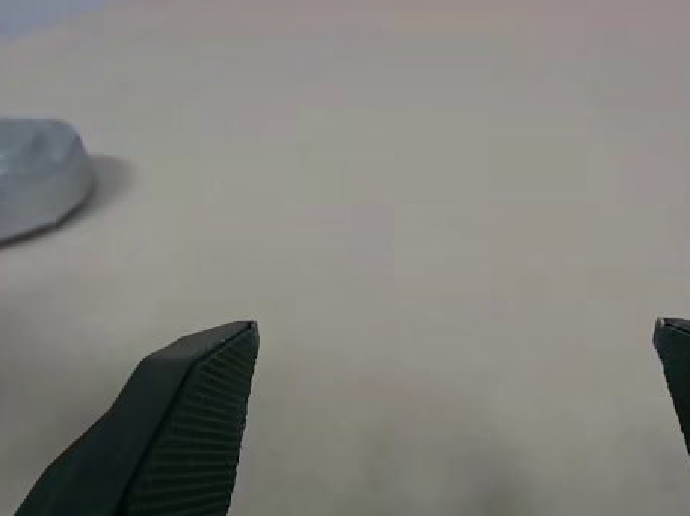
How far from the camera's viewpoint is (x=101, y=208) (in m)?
0.32

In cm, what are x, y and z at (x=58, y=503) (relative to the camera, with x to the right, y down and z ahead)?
(-2.8, 2.4, 6.0)

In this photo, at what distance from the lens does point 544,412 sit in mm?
176

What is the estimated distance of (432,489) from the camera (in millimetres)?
164

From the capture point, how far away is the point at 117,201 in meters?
0.32

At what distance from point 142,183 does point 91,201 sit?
0.03 meters

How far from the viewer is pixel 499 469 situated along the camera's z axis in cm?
16.5

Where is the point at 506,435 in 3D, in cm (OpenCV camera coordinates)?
(4.8, 5.3, 17.4)

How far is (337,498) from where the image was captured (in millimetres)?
163

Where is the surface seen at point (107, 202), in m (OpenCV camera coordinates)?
(-0.124, -0.029, 0.321)

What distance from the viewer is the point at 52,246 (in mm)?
294

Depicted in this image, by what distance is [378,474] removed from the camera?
17.0cm

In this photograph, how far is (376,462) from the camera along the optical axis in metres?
0.17
